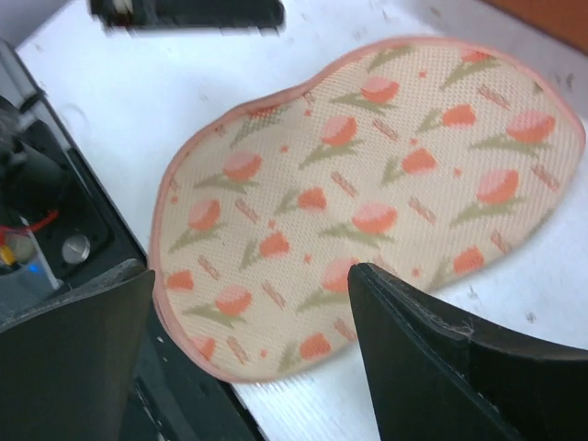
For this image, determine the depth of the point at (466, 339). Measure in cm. 7.8 centimetres
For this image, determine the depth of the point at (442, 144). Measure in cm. 29.5 centimetres
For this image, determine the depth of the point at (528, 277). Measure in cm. 28.6 centimetres
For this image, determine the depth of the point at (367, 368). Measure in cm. 13.2 centimetres
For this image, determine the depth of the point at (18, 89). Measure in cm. 46.6 centimetres
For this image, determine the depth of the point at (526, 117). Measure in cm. 28.7 centimetres
